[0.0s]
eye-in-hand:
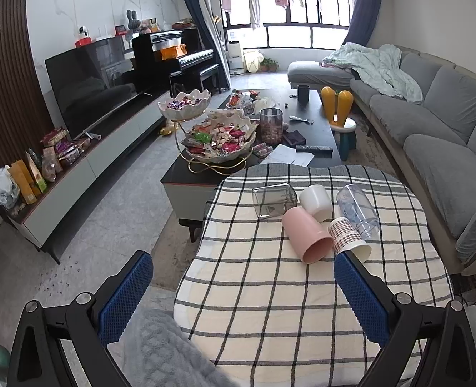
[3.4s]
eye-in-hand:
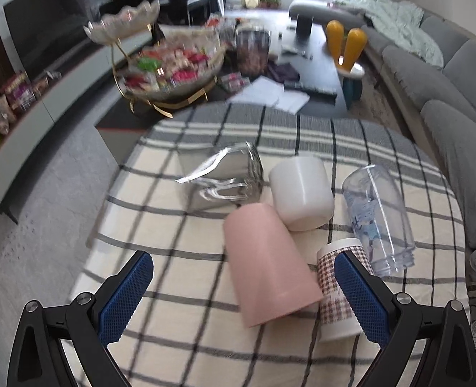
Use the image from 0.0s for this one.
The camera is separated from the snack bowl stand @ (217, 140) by 0.82m.
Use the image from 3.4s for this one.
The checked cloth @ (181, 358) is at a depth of 0.18m.
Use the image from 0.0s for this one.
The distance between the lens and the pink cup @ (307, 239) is 0.38m.
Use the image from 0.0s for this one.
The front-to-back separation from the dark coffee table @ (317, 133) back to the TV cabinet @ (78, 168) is 0.19m.
